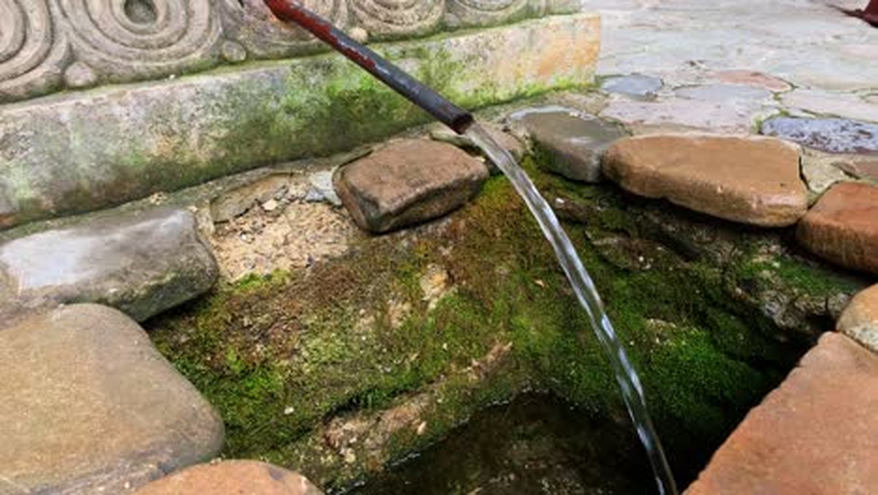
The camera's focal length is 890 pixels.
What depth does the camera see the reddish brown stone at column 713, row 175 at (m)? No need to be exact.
1.26 meters.

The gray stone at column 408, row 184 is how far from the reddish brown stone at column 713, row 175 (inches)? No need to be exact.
17 inches.

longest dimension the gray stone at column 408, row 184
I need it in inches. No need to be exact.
8 inches.

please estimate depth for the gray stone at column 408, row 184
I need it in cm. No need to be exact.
127 centimeters.

